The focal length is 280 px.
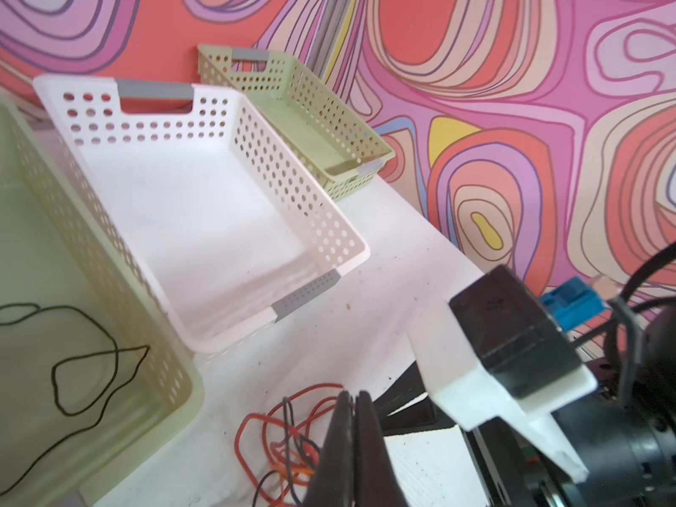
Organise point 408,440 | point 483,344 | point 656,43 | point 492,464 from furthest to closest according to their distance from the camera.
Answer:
point 656,43 > point 408,440 > point 492,464 > point 483,344

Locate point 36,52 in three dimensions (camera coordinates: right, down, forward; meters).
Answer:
(-0.330, -0.206, 0.324)

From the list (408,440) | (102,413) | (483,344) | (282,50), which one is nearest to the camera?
(483,344)

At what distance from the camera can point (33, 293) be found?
0.24 m

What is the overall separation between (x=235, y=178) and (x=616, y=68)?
1.919 ft

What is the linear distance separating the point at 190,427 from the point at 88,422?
67 millimetres

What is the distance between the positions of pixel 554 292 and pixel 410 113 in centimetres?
58.0

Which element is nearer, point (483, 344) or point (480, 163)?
point (483, 344)

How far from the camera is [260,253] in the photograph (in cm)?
36.3

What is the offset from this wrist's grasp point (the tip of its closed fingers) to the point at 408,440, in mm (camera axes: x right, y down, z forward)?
(74, 140, 213)

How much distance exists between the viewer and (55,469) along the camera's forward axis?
196 millimetres

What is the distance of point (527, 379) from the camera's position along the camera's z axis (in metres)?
0.09

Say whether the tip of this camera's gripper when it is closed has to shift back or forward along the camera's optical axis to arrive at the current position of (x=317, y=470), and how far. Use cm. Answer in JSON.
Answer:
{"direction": "back", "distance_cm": 2.9}

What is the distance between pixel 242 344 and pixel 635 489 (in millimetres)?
285

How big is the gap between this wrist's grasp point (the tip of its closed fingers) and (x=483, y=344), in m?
0.05

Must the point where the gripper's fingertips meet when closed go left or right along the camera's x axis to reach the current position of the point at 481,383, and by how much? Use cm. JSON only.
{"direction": "right", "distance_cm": 4.2}

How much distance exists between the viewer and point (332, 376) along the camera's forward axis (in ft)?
1.03

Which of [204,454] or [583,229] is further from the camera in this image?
[583,229]

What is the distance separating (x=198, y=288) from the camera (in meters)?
0.30

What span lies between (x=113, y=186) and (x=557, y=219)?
69.6 cm

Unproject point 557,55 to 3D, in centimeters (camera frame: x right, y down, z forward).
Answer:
(34.9, -29.4, 42.9)

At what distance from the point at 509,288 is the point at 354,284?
12.33 inches

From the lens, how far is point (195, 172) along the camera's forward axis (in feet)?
1.28

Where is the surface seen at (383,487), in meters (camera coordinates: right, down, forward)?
(0.010, 0.046, 0.059)

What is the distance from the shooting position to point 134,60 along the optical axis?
0.40 m

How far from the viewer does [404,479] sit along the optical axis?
11.19 inches

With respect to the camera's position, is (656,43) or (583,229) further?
(583,229)
